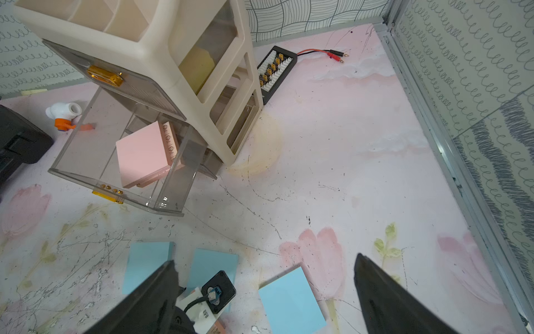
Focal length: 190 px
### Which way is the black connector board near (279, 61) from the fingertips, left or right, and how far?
About 3.1 cm to the right, I think.

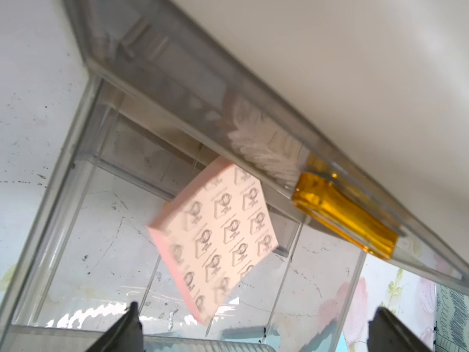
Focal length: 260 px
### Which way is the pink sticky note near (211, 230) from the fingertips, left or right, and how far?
About 2.8 cm to the left, I think.

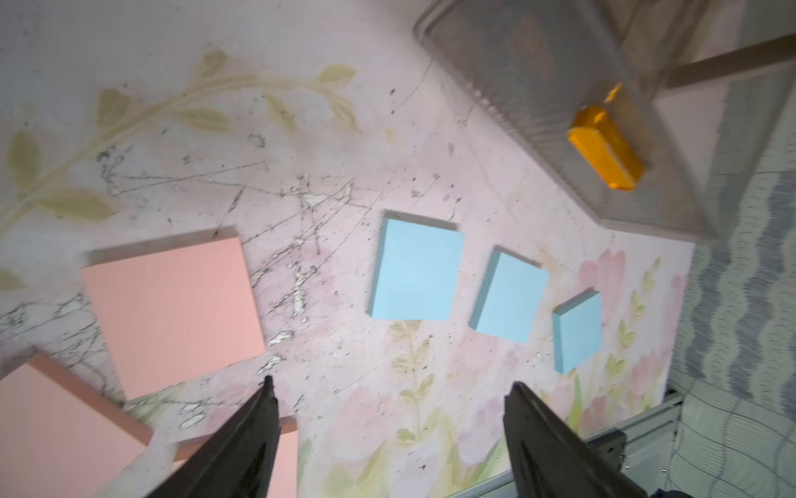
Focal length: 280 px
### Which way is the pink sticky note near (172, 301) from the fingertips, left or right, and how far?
About 13.4 cm to the left, I think.

